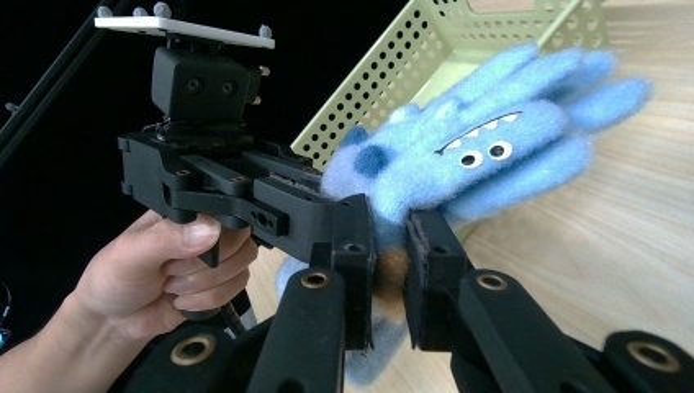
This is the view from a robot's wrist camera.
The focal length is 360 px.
The glove at pixel <482, 148> vs the point at <429, 67>: is the first one farther from the camera? Answer: nope
How much further away from here is the point at <149, 329> than the point at <202, 144>? Answer: 2.8 centimeters
Depth to the point at <513, 25>, please. Answer: 32.4 centimeters
How far is the point at <531, 241> from where the picture was taken? Answer: 24.9 centimeters
camera to the point at <493, 257> distance pls Answer: 26.1 centimeters
Give me the range from the camera to the point at <460, 69>. Answer: 40.2 centimeters
